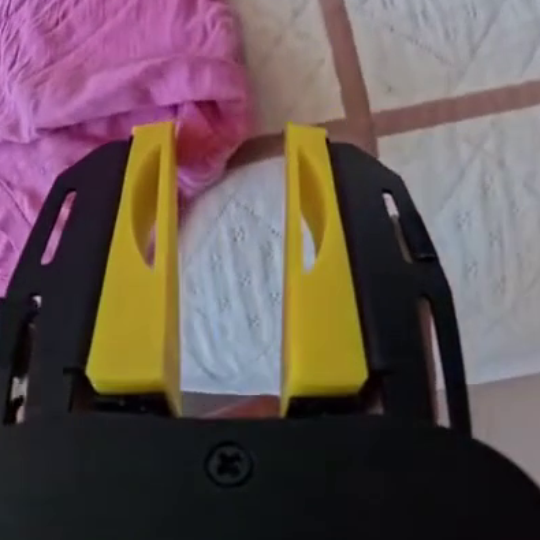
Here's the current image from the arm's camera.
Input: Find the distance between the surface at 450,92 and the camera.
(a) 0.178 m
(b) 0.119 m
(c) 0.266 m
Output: a
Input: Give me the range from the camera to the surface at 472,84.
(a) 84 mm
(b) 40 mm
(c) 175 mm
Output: c
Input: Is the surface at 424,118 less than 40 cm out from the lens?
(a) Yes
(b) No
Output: a
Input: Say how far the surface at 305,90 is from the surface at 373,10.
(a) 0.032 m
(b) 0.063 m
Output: b
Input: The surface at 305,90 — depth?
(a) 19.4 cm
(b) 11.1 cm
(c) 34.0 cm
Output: a
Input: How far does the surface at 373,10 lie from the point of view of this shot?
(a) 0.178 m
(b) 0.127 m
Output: a
